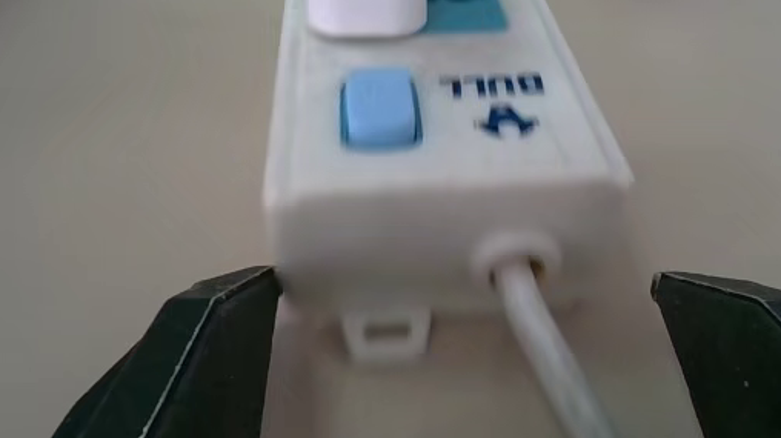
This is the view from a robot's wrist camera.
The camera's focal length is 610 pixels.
Operator: width of the blue switch?
Robot: Somewhere near 0.5 in.
